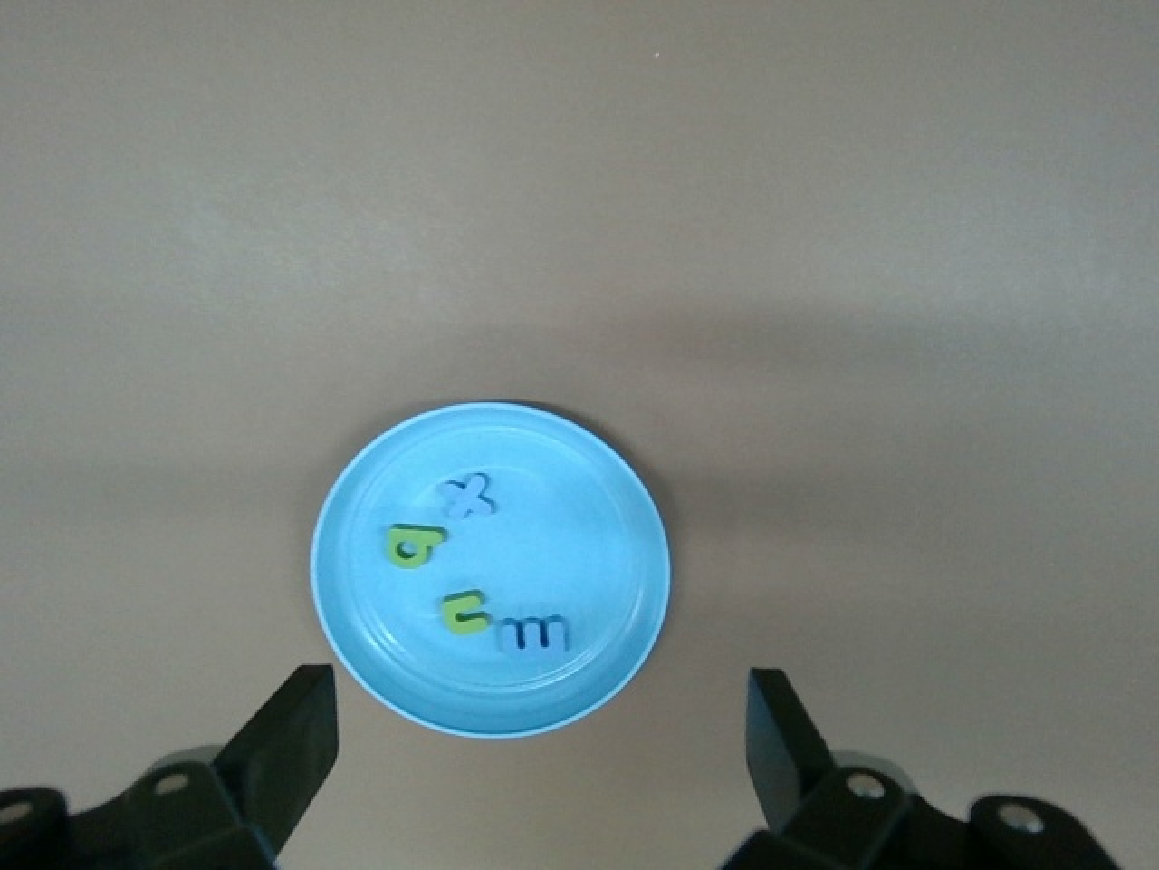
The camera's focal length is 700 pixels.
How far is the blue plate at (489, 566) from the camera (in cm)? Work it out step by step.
Actual size ≈ 19.8 cm
Edge pixels: (312, 570), (669, 570)
Size in the image = 669 - 312 = 357 px
Distance = focal length * actual size / size in the image = 700 * 19.8 / 357 = 38.8 cm
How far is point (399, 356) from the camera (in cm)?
38.9
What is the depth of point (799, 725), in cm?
12.4
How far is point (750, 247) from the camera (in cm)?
38.3
